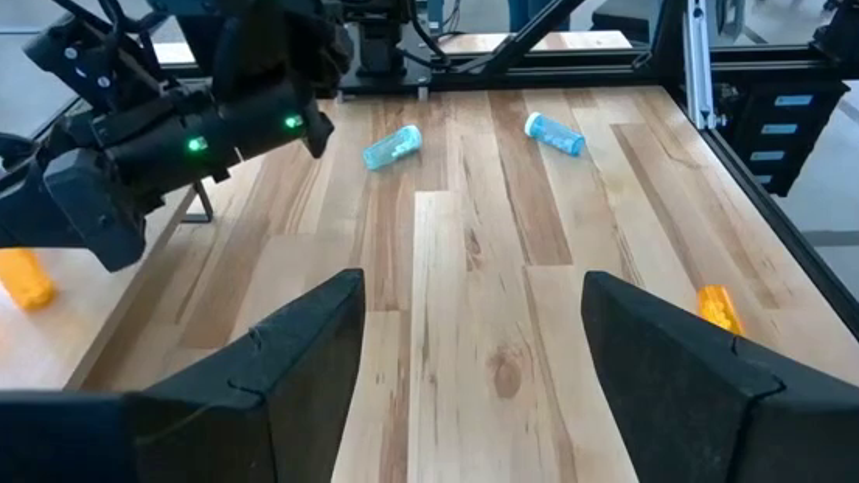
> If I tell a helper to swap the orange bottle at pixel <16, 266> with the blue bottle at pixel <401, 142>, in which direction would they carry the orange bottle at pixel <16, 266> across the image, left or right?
right
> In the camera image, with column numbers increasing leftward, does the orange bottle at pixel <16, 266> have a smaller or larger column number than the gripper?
larger
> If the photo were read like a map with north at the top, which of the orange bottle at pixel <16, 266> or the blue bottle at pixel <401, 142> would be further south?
the orange bottle
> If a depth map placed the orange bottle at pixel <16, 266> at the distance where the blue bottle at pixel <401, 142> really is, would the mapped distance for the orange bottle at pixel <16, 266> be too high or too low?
too high
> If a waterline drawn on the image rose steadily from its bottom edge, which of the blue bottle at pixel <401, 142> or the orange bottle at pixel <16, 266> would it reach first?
the orange bottle
